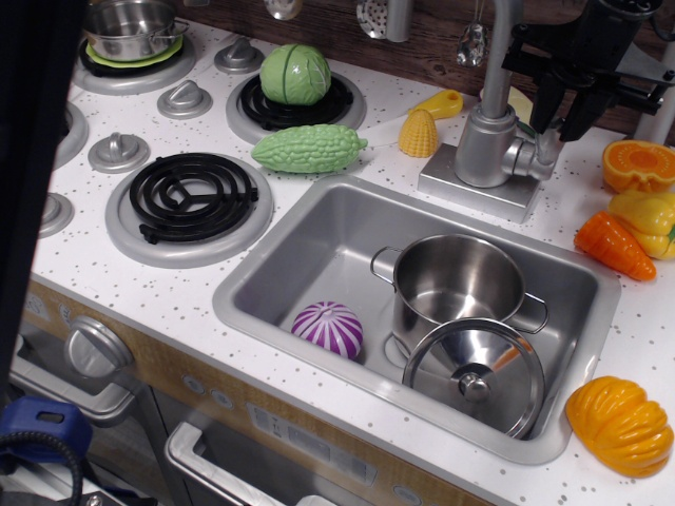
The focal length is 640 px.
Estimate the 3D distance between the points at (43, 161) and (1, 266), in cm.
2.5
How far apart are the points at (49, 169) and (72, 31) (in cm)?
2.9
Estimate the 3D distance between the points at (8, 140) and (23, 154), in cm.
0.4
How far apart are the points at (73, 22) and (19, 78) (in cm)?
1.5
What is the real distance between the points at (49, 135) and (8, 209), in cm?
1.7
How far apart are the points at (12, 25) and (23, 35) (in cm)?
0.3
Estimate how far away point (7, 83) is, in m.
0.119
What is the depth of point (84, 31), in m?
0.124
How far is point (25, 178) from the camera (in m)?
0.131
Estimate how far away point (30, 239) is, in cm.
13.8
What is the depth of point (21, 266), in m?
0.140
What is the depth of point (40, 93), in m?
0.124
